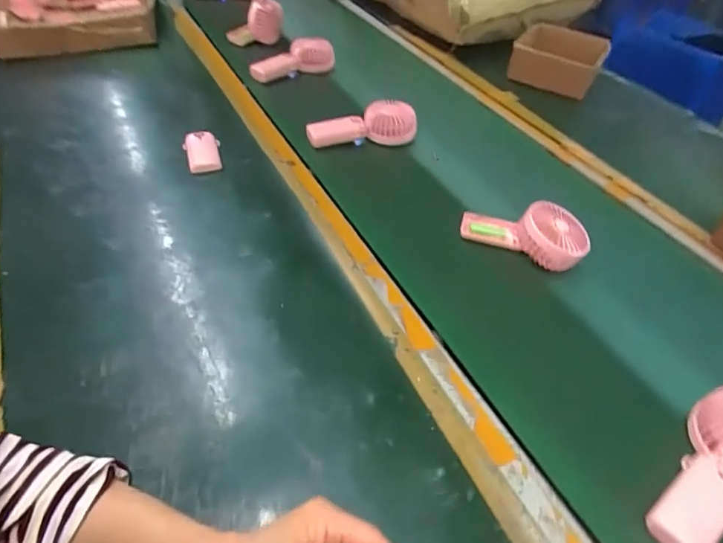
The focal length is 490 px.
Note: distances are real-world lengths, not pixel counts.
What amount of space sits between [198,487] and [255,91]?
817mm

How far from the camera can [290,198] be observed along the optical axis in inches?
26.88

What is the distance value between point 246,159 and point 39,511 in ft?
1.769

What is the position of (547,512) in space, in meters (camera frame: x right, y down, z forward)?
(0.152, 0.197, 0.389)

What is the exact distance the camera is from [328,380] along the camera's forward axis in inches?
18.94

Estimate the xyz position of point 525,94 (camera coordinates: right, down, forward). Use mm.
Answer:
(340, -366, 985)

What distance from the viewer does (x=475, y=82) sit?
992mm

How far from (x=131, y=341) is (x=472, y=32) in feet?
3.082

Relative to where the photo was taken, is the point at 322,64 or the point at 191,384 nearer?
the point at 191,384

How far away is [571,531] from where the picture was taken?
0.379 meters

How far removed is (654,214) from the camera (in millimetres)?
717

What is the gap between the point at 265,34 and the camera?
1.151 metres

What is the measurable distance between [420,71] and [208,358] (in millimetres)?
859

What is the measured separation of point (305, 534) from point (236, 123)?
2.317ft

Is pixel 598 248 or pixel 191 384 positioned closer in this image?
pixel 191 384

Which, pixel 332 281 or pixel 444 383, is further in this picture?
pixel 332 281

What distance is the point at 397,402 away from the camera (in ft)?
1.509

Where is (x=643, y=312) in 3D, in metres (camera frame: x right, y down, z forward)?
(0.458, 0.067, 0.761)

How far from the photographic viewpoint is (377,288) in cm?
56.6

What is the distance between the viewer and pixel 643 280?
2.464 feet

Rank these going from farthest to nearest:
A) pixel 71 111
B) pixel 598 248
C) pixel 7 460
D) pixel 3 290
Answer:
pixel 71 111 > pixel 598 248 > pixel 3 290 > pixel 7 460

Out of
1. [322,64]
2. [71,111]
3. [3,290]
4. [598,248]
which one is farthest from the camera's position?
[322,64]

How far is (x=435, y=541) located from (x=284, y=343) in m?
0.239
